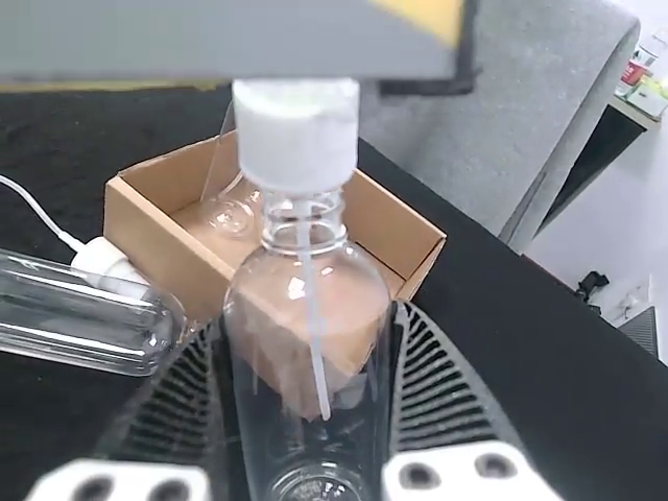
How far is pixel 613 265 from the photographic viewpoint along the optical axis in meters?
1.373

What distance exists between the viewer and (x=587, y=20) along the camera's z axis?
0.491 m

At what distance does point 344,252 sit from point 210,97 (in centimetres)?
33.4

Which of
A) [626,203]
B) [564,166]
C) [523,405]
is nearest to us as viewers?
[523,405]

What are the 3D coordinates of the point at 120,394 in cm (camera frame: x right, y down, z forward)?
(-9.4, 6.8, 21.5)

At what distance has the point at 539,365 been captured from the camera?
0.337m

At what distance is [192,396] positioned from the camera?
0.099m

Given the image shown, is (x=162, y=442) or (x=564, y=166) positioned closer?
(x=162, y=442)

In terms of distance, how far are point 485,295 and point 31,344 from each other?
11.63 inches

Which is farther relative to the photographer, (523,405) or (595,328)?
(595,328)

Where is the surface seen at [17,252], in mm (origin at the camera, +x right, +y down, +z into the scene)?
(-157, 4, 240)

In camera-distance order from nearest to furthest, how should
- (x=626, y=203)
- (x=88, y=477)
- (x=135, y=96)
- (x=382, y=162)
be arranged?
(x=88, y=477) → (x=135, y=96) → (x=382, y=162) → (x=626, y=203)

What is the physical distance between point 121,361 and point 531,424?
0.243 meters

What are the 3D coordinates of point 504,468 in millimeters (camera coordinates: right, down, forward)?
(28, 36, 76)

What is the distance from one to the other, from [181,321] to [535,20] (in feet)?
1.596

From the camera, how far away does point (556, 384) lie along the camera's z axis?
1.085ft

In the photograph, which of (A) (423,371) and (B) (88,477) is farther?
(A) (423,371)

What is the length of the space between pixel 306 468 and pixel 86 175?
243 mm

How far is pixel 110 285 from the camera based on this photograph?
0.230 metres

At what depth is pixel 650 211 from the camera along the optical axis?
125.5cm

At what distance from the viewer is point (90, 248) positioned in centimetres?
24.8

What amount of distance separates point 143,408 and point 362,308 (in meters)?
0.051

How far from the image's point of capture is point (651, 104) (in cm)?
115.1
